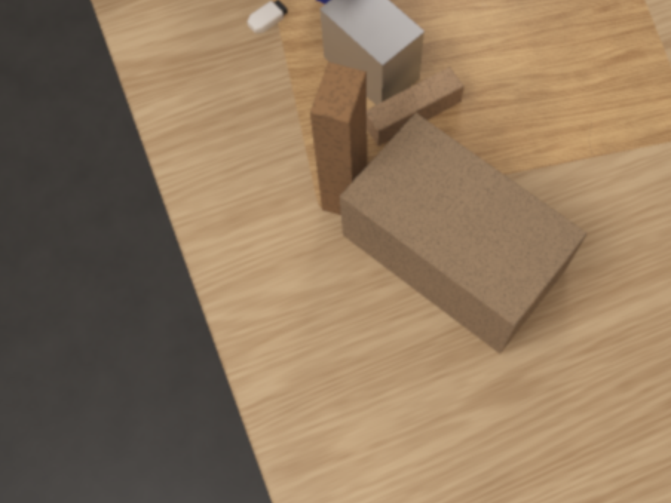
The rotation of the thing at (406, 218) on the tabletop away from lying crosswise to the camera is 40 degrees.
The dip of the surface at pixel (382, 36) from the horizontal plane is 0 degrees.
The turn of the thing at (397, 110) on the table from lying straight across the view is 30 degrees.
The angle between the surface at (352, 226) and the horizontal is 90 degrees.
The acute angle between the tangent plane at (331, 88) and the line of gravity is 90 degrees.
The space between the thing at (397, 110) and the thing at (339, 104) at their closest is 2.9 cm.
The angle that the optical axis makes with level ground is 68 degrees.
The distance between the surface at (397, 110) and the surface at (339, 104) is 15.3 cm.
